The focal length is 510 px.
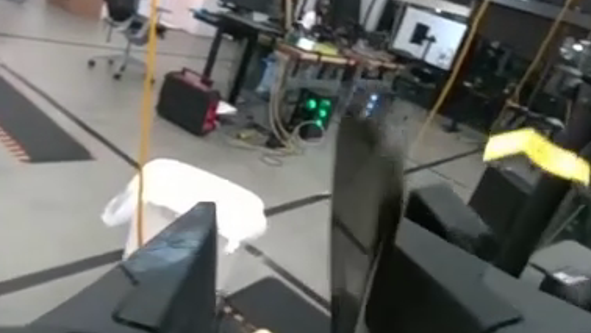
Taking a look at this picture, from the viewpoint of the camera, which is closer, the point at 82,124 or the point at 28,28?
the point at 82,124

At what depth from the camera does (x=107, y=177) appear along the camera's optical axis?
288.0 centimetres

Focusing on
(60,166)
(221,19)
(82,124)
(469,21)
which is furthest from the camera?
(469,21)

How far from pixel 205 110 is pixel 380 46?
2.861 m

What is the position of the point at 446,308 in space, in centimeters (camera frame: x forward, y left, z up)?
(6.9, -1.9, -1.8)

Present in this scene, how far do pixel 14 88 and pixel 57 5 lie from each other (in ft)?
10.463

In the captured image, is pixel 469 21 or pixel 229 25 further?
pixel 469 21

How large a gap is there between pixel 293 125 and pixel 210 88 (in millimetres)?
1223

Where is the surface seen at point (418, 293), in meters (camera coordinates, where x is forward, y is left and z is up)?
(0.077, -0.017, -0.018)

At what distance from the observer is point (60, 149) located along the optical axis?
298.1 cm

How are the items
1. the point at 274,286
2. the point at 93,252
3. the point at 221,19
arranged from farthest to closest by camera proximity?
the point at 221,19, the point at 274,286, the point at 93,252

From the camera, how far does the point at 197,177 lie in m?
1.841

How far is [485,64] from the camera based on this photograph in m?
5.954

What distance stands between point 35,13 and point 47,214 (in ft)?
14.491

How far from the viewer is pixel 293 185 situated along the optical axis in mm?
3865

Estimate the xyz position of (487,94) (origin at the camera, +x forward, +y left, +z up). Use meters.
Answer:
(6.017, -2.151, 0.826)

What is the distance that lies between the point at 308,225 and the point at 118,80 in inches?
101.73

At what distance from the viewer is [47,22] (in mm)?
5519

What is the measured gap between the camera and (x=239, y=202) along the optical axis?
179.0cm

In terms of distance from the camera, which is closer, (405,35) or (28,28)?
(28,28)

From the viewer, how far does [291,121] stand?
497.7 centimetres

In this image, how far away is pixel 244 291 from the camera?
2.359m

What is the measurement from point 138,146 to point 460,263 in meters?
3.592
